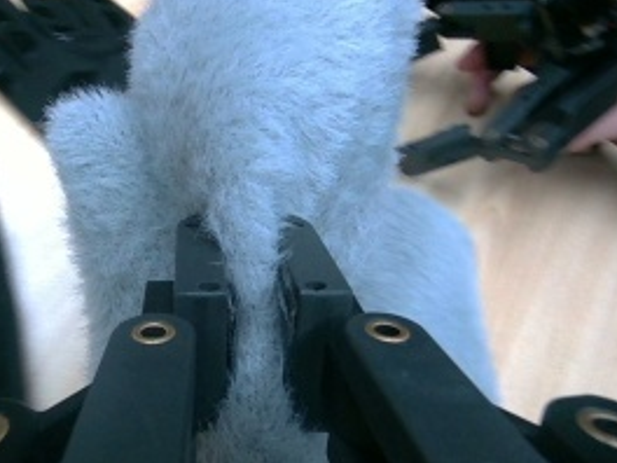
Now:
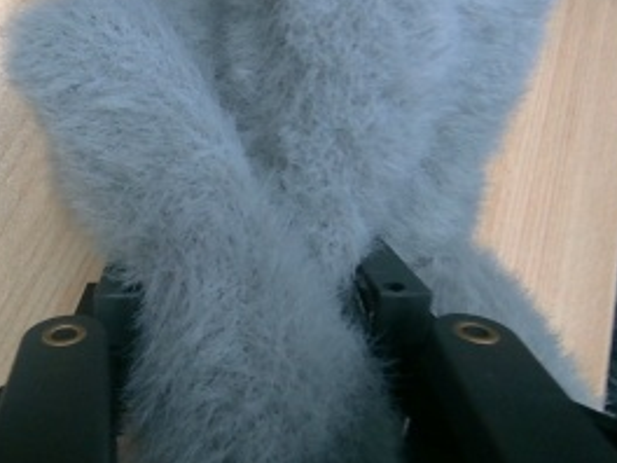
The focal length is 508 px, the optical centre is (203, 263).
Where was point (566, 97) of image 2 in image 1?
[616, 334]
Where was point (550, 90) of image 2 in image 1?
[602, 328]
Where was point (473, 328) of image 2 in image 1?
on the gripper
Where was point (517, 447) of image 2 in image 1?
on the gripper
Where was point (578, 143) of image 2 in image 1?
out of view
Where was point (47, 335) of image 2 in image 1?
on the gripper
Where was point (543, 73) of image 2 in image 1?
[597, 316]
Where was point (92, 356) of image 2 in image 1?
on the gripper
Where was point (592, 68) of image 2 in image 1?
out of view
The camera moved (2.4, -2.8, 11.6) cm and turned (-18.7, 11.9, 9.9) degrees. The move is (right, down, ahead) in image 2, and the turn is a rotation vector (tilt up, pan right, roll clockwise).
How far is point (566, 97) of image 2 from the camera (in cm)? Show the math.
In image 1: (616, 334)
Lens distortion: small
Without the rotation = (616, 334) rotated by (18.7, -11.9, -9.9) degrees = (464, 112)
Shift in x = 464 - 566 = -102 px
Pixels from centre = 464 - 203 = 261 px
Depth = (focal length · move right - pixels from centre · move ahead) / shift = (508 · 2.4 - 261 · 11.6) / (-102) = (1219.2 - 3027.6) / (-102) = -1808.4 / (-102) = 17.7 cm
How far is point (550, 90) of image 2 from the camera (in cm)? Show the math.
In image 1: (602, 328)
Lens distortion: small
Without the rotation = (602, 328) rotated by (18.7, -11.9, -9.9) degrees = (453, 108)
Shift in x = 453 - 550 = -97 px
Pixels from centre = 453 - 203 = 250 px
Depth = (focal length · move right - pixels from centre · move ahead) / shift = (508 · 2.4 - 250 · 11.6) / (-97) = (1219.2 - 2900) / (-97) = -1680.8 / (-97) = 17.3 cm
